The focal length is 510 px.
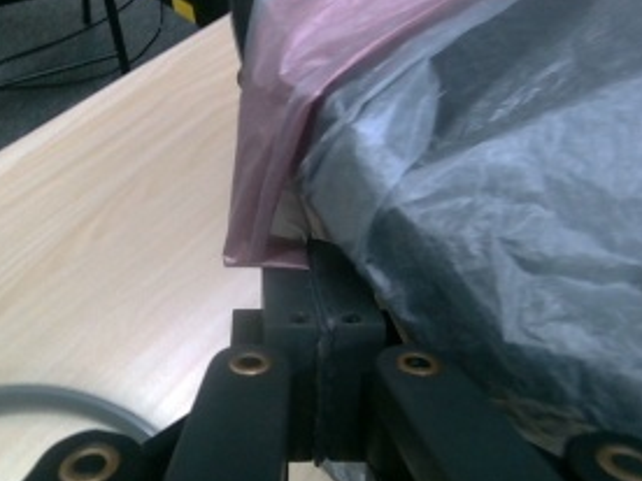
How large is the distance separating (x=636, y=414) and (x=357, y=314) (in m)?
0.039

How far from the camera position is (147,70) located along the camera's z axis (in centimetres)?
43.6

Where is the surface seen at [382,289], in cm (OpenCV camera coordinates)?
(1.0, 0.9, 9.1)

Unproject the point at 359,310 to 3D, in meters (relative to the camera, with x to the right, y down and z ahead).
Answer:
(0.006, 0.012, 0.085)

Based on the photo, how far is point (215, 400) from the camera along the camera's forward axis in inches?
2.49

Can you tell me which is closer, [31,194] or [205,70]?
[31,194]

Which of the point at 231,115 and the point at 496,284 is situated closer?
the point at 496,284

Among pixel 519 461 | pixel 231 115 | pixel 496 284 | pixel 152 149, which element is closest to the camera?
pixel 519 461

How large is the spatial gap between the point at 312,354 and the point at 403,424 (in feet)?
0.069

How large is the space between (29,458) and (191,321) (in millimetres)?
124

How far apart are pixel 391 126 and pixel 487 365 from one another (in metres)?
0.042

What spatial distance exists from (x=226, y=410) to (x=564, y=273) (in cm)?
5.2

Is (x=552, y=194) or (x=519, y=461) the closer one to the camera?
(x=519, y=461)

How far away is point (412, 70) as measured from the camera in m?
0.091

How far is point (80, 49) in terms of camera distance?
1.338 meters

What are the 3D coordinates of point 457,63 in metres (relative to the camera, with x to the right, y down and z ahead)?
(0.023, -0.030, 0.091)

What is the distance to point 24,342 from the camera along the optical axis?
29.9cm

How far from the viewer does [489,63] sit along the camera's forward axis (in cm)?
9.1

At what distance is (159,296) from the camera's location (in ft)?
1.089

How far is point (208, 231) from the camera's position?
365 millimetres

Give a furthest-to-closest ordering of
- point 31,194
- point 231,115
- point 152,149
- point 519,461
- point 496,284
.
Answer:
point 231,115, point 152,149, point 31,194, point 496,284, point 519,461

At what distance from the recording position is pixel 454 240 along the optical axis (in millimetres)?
80

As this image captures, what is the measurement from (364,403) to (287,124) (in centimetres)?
4.9
